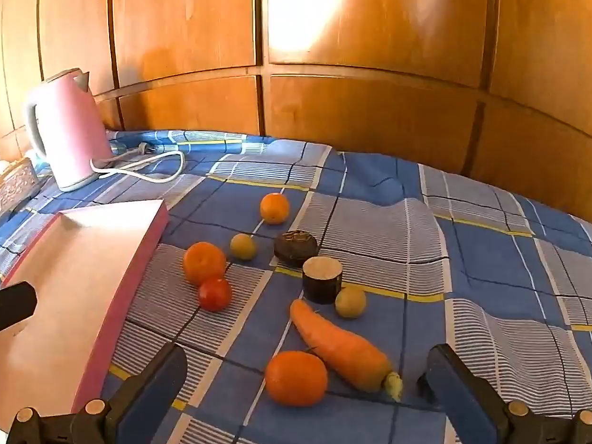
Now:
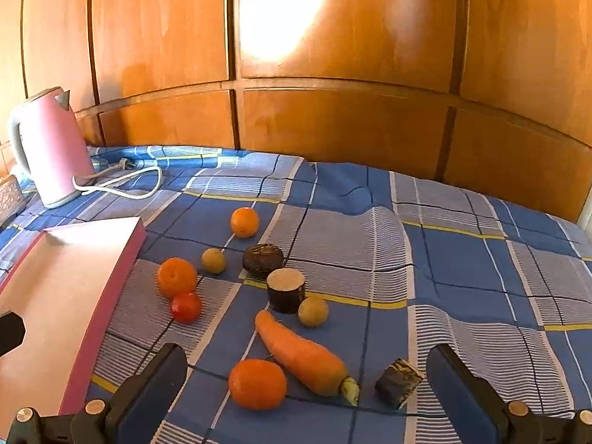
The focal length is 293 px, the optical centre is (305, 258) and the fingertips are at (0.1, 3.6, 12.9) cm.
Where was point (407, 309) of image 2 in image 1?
[444, 303]
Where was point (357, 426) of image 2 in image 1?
[398, 423]
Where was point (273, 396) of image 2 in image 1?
[312, 391]
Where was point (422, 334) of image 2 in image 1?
[459, 328]
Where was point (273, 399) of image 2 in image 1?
[313, 394]
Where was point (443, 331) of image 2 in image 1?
[480, 326]
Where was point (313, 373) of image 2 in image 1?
[355, 367]
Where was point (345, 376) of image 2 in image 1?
[388, 370]
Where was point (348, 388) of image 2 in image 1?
[393, 383]
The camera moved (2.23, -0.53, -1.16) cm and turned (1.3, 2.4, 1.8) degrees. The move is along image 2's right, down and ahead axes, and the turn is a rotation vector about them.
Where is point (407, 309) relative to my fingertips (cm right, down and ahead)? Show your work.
In image 1: (444, 303)
Lens distortion: too large to triangulate
Depth by eye ≈ 25.8 cm
Right of the camera ≈ 9.5 cm
Down from the camera ≈ 4.8 cm
From the fingertips = (right, down, depth) - fingertips = (9.5, 4.8, 25.8) - (0.1, 3.6, 12.9) = (9.4, 1.2, 12.9) cm
Would closing now pinch that exact spot? no
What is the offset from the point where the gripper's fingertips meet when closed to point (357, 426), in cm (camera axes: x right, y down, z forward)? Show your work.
In image 1: (398, 423)
Lens distortion: too large to triangulate
Depth by eye ≈ 17.9 cm
Right of the camera ≈ 3.6 cm
Down from the camera ≈ 11.8 cm
From the fingertips = (right, down, depth) - fingertips = (3.6, 11.8, 17.9) - (0.1, 3.6, 12.9) = (3.5, 8.2, 5.0) cm
Would closing now pinch that exact spot? no
